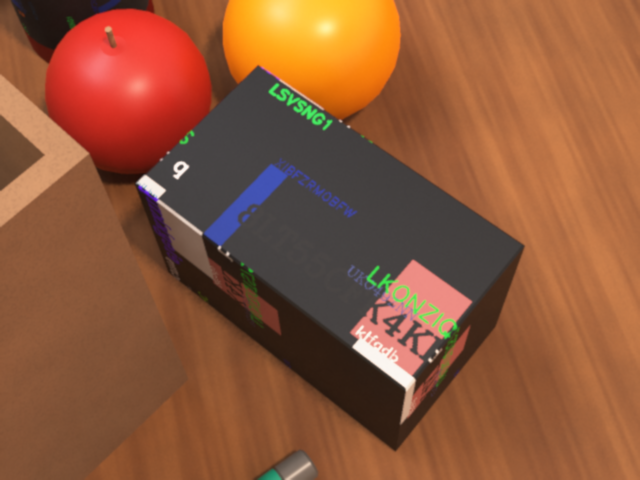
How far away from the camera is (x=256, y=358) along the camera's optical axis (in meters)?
0.396

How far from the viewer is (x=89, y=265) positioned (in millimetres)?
276

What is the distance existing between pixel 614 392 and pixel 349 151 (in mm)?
142

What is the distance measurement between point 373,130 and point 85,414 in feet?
0.596

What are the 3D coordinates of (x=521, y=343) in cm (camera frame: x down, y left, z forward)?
(4.1, -8.0, 39.7)

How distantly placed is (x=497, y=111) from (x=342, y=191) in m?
0.131

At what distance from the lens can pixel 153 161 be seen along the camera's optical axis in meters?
0.405

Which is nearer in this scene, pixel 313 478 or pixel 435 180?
pixel 313 478

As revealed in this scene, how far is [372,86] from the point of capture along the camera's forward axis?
40.9 centimetres

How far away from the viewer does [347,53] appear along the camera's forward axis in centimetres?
39.2

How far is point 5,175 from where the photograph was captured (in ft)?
1.033

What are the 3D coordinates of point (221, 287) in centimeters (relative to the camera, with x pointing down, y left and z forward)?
(1.8, 3.7, 37.2)

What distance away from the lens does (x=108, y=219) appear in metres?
0.268

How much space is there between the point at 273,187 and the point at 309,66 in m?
0.069

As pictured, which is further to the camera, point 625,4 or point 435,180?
point 625,4

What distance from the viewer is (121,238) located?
0.280 metres

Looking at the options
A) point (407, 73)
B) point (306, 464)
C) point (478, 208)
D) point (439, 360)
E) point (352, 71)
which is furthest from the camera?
point (407, 73)
